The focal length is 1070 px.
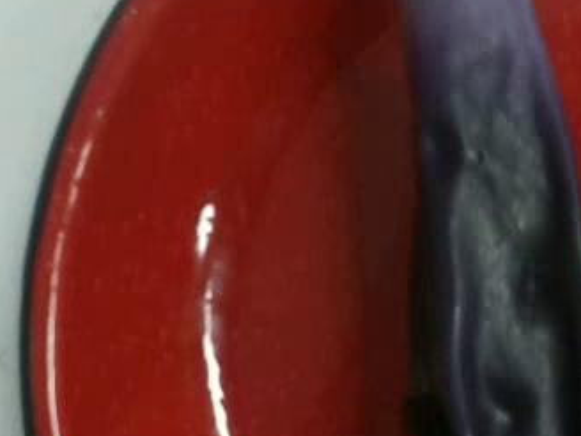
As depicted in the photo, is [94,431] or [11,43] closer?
[94,431]

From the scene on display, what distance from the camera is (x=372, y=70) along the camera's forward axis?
24.1 centimetres

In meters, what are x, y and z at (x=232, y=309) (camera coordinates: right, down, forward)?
(-0.013, 0.020, 0.234)

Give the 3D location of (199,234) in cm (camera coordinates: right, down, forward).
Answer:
(-2.0, 0.4, 23.4)

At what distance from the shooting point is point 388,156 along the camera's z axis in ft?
0.776

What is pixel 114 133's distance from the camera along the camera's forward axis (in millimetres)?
225

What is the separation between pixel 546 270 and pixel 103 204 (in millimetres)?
99

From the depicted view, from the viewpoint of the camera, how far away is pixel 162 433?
223 mm

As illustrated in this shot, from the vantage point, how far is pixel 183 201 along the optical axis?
9.20 inches

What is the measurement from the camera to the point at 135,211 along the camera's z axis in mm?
228

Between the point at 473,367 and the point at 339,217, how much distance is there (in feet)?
0.267

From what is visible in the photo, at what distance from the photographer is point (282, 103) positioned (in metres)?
0.240

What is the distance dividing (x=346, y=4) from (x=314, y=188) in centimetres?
4.1

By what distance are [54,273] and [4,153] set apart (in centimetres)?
5.4

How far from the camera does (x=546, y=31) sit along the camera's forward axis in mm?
236

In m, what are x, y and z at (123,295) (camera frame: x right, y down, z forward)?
(-0.035, 0.016, 0.225)

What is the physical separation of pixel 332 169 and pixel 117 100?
4.9 cm

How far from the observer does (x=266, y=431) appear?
228 millimetres

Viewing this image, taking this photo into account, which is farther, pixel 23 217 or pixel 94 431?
pixel 23 217

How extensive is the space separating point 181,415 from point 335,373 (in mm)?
34
